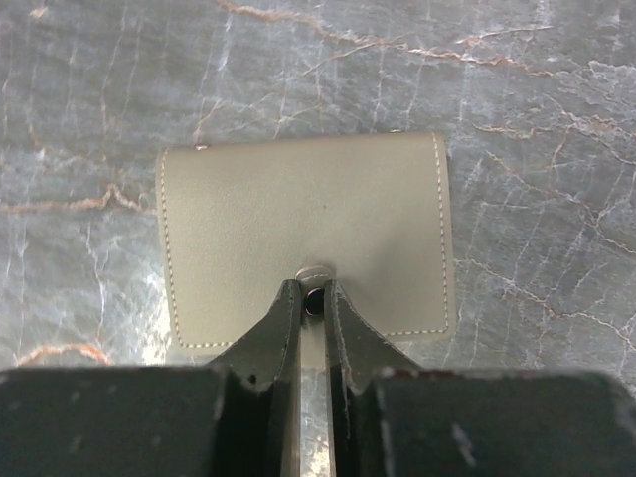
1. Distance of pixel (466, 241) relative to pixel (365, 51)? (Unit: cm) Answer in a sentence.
The 3D distance between pixel (365, 51) and pixel (466, 241) comes to 8.5 centimeters.
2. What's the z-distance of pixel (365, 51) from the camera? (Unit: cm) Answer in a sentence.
The camera sees pixel (365, 51) at a depth of 16.8 centimeters.
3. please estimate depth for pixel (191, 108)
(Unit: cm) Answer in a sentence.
The camera depth at pixel (191, 108) is 17.3 centimeters.
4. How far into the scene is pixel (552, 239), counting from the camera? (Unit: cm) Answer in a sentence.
The camera sees pixel (552, 239) at a depth of 16.5 centimeters.
